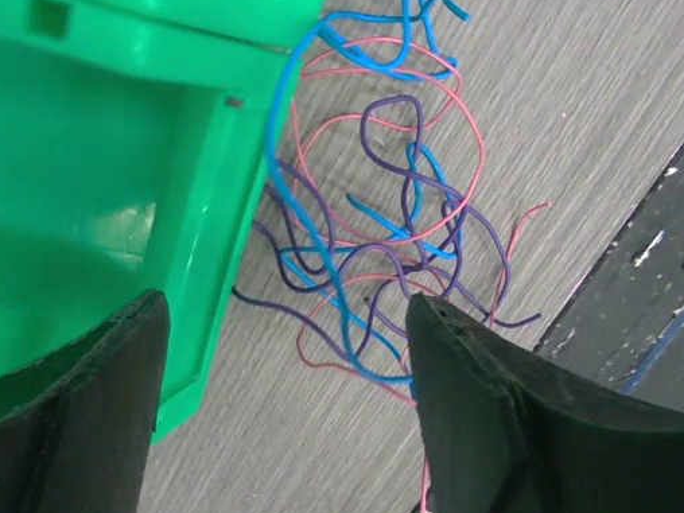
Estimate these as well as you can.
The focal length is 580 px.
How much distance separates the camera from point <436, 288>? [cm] About 24.1 centimeters.
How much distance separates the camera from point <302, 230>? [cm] About 21.3 centimeters.
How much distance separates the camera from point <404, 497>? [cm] About 28.9 centimeters.
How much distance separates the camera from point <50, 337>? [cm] About 18.7 centimeters.
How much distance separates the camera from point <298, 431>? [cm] About 25.4 centimeters.
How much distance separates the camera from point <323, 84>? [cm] About 19.3 centimeters.
